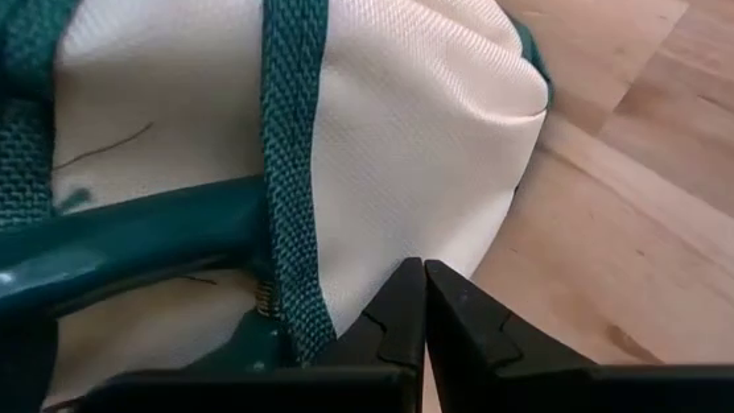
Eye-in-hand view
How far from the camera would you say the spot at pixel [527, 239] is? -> 14.5 cm
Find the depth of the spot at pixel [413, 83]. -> 10.3 cm
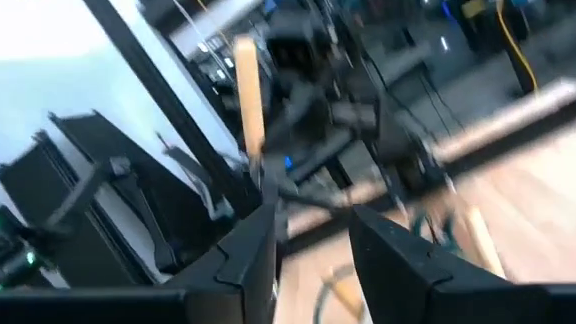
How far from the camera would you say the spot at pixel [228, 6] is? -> 371.1 cm
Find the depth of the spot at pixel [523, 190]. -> 54.9 cm
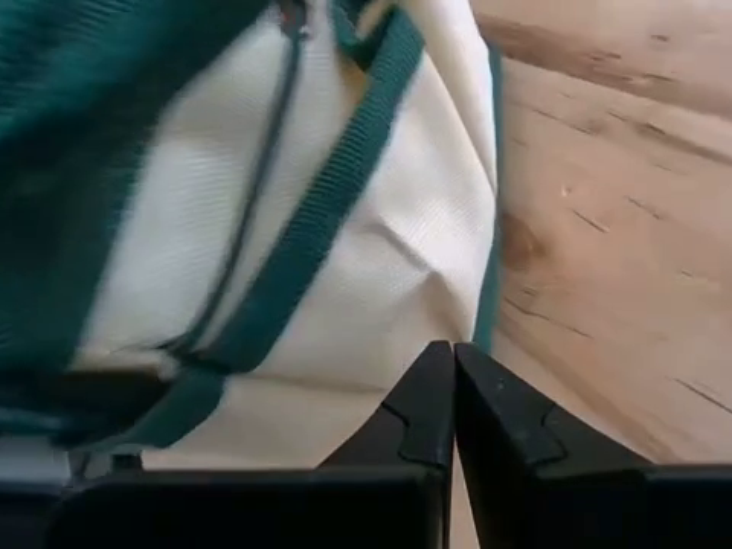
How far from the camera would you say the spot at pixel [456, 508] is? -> 16.9 cm
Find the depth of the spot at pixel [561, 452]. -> 5.8 cm
